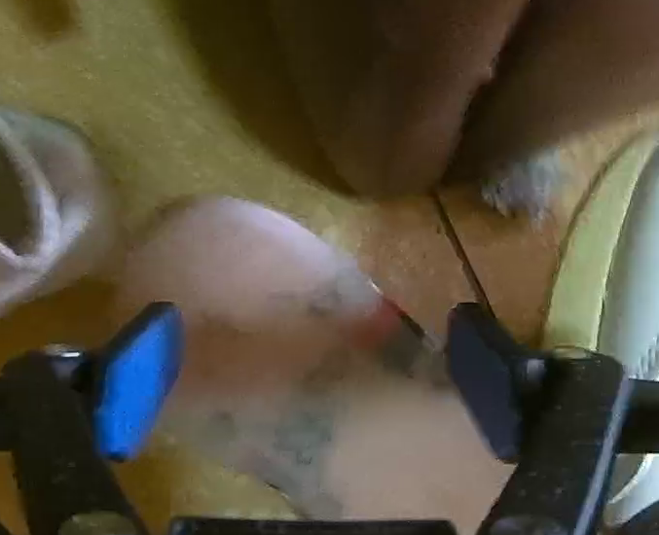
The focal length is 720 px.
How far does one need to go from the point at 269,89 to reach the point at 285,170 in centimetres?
3.1

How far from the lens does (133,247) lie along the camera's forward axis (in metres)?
0.215

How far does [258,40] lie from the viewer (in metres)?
0.246

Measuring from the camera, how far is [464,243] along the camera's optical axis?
0.756 ft

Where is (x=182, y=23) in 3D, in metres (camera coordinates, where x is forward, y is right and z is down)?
(0.244, -0.052, -0.086)

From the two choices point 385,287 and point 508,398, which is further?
point 385,287

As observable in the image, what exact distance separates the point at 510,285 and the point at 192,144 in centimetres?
11.3

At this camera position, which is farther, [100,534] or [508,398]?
[508,398]

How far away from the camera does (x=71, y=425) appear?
0.077 meters

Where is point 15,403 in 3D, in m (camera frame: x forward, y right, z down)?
(0.081, -0.038, 0.017)

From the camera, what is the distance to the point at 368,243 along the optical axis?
227 mm

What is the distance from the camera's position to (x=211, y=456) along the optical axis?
198 mm

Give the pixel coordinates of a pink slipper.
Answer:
(251, 264)

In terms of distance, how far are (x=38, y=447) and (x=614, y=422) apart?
6.4 centimetres

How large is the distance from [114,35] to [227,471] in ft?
0.501

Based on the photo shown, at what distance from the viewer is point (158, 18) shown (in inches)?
9.60

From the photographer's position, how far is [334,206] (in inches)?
9.02
